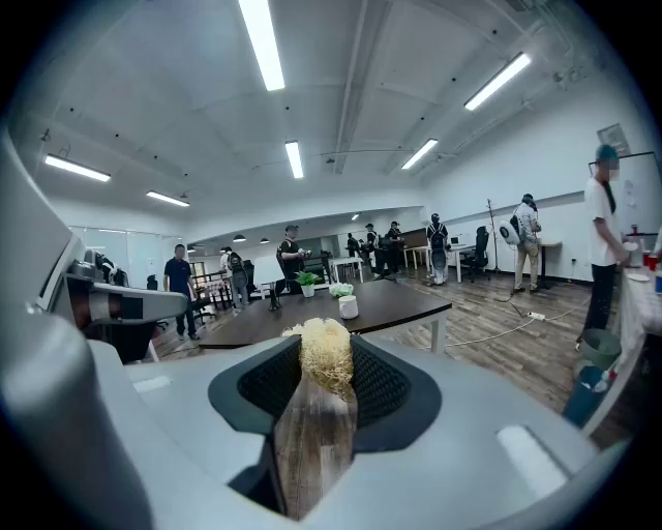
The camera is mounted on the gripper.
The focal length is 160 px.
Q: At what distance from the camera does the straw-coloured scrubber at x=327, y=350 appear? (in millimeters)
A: 89 mm
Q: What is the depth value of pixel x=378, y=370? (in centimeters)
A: 6.5 cm
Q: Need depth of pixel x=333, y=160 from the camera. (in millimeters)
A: 2789 mm
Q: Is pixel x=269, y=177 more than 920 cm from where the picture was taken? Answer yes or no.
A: no
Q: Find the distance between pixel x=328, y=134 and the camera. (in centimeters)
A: 266.0 cm
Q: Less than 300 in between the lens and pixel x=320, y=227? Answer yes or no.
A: yes
